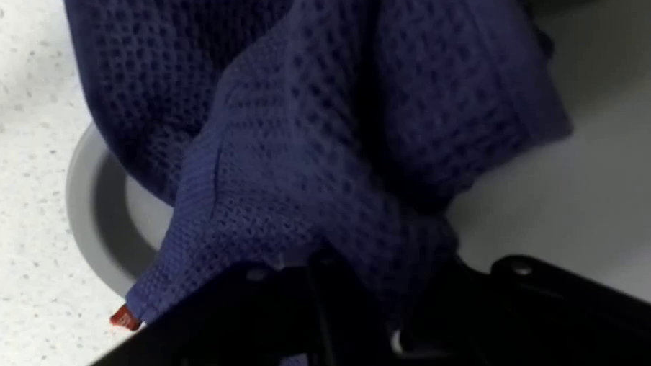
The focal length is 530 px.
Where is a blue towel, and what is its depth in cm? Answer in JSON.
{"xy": [313, 64], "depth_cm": 11.5}
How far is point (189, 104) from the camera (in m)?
0.184
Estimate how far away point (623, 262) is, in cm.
24.2
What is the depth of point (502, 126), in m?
0.117
